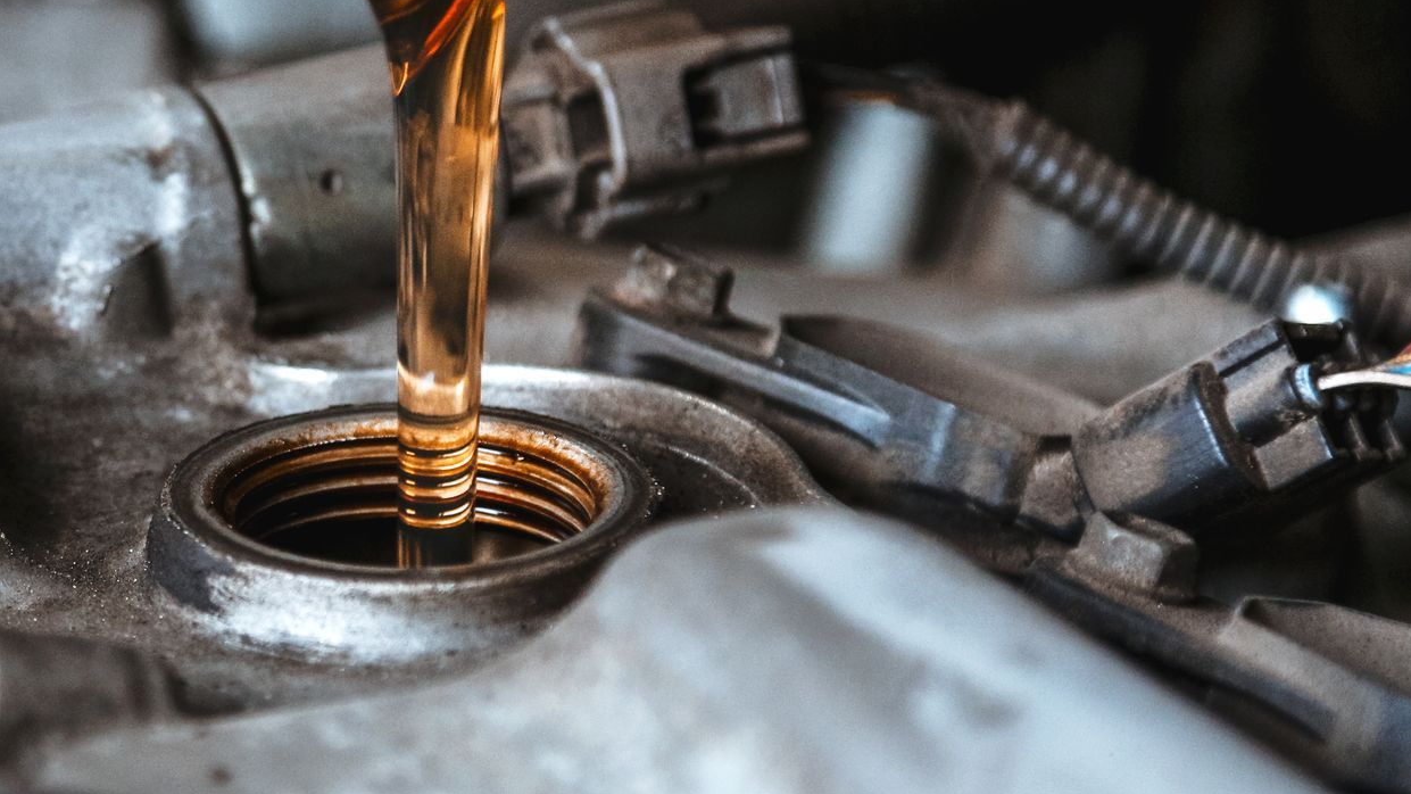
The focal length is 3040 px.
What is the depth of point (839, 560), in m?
0.23
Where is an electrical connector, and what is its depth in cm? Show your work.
Pixel: (1235, 435)
Edge pixels: (1081, 474), (1378, 399)
Size in the image = √((1378 - 1081)² + (474 - 399)²) = 306 px
Real size ≈ 2.8 cm
Distance = focal length × real size / size in the image = 3040 × 2.8 / 306 = 27.8 cm
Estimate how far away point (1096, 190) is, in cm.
35.7
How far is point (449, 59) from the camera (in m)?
0.28
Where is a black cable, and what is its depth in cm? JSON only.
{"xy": [1173, 216], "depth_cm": 35.5}
